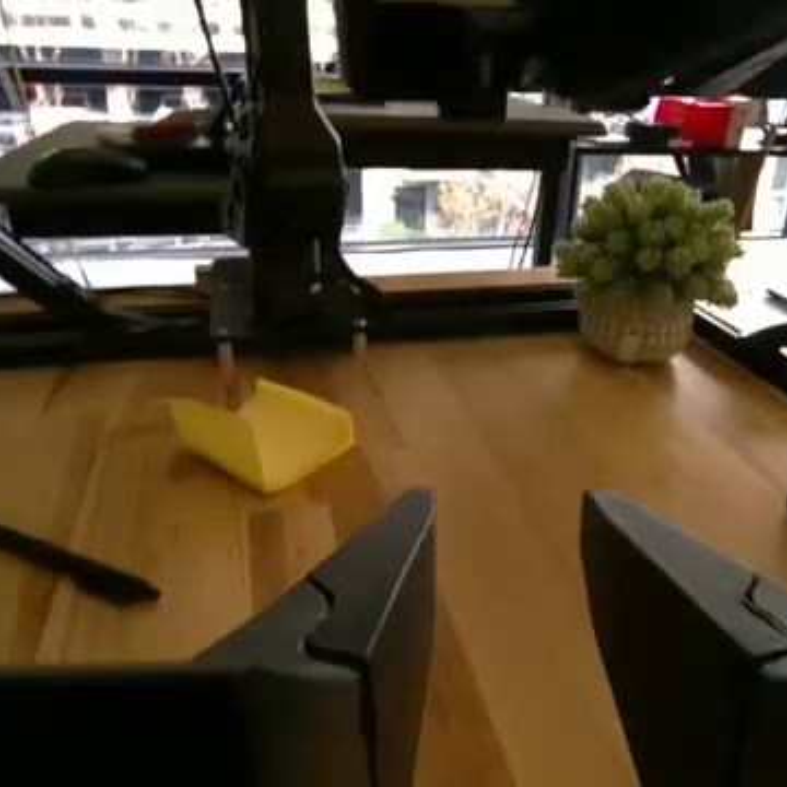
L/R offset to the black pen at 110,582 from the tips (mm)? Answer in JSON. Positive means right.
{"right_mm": -169}

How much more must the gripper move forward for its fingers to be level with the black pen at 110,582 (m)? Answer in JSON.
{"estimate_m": 0.179}

